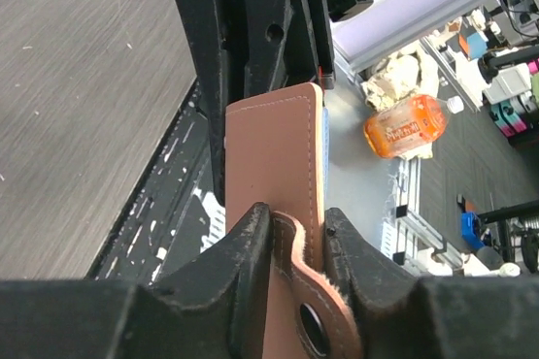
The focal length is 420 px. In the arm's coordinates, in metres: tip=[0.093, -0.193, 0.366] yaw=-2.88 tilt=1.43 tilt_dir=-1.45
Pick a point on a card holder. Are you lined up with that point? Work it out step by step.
Card holder: pixel (273, 146)
Where the gripper would land if lowered straight down: (22, 314)
Offset right in the picture ≈ -0.017 m, after correcting for the viewing angle (in raw pixels, the point is right of the landing spot)
Offset up in the picture ≈ 0.015 m
Picture right, in the arm's axes = (cos(yaw), sin(yaw)) = (cos(-2.88), sin(-2.88)) = (-0.966, -0.259)
Picture up, in the arm's axes = (-sin(yaw), cos(yaw)) = (0.259, -0.966)
Move = offset right × picture right + offset up × picture up = -0.017 × (-0.966, -0.259) + 0.015 × (0.259, -0.966) = (0.020, -0.010) m
Goal = tip + move = (0.093, -0.193) + (0.020, -0.010) = (0.113, -0.203) m
Distance to move = √(0.020² + (-0.010)²) = 0.022 m
Lined up (within 0.02 m)? 0.022 ≥ 0.02, so no
